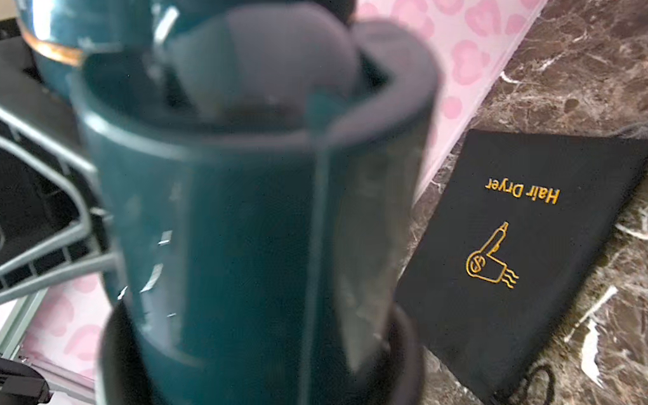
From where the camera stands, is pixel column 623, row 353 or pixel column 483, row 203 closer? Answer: pixel column 623, row 353
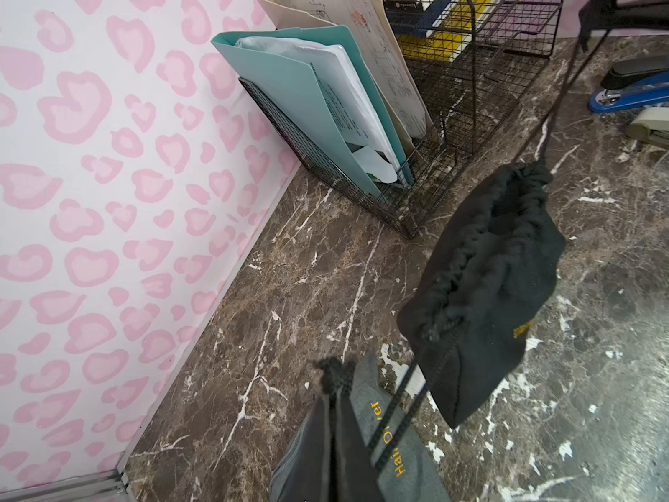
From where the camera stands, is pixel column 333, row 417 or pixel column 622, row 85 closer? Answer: pixel column 333, row 417
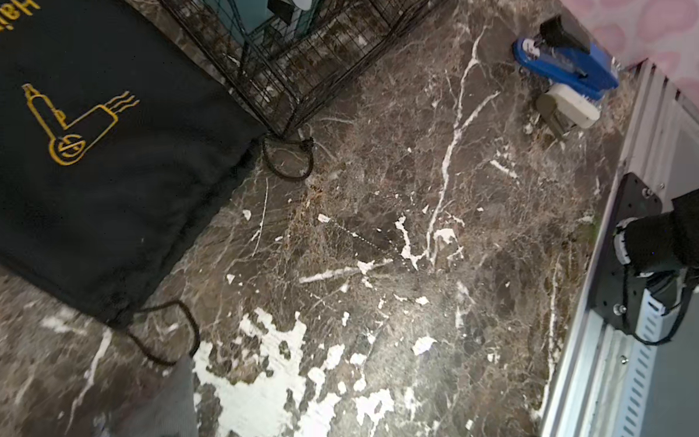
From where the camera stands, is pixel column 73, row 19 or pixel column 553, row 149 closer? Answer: pixel column 73, row 19
